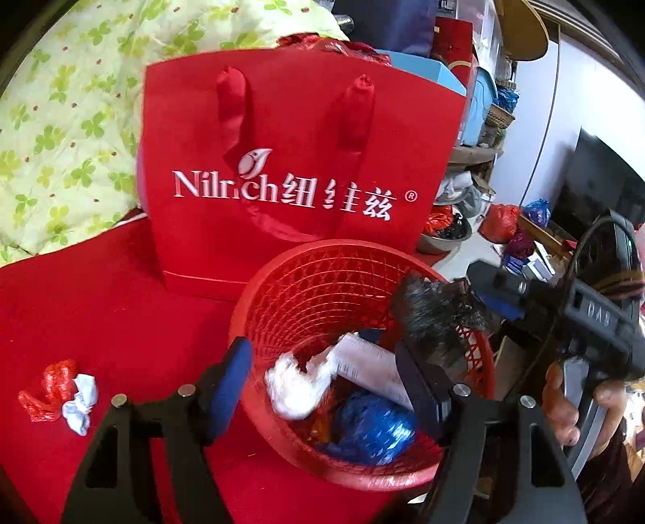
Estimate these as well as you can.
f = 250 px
Q: How far back from the lens is the spot at pixel (481, 198)? I need it in centimetres. No need to be exact. Just the number.
A: 139
Q: Is it the case that the white paper tube at (371, 366) lies farther from the camera than the blue plastic bag at (375, 435)? (Y/N)
A: Y
Q: Is the distance from the camera to the spot at pixel (206, 418) smaller than the distance from the camera to the red paper gift bag at (290, 161)? (Y/N)
A: Y
Q: Estimate the distance from the camera to the spot at pixel (198, 143). I need it in centimetres. No need to be exact. Just the number.
A: 21
Q: How far is the white paper tube at (371, 366) away from the red paper gift bag at (290, 161)? I need it in centimetres. No need to be exact. Just the number.
A: 21
Q: how far away is the spot at pixel (333, 246) from the camera in this shot
I need it in centimetres. No need to be exact. Just the number.
A: 26
Q: Find the distance between the spot at pixel (450, 321) and the camera. I need it in centimetres. No need to be exact. Just the number.
A: 22
Q: Which is the more faraway one, the spot at pixel (526, 247) or the spot at pixel (336, 371)?
A: spot at pixel (526, 247)
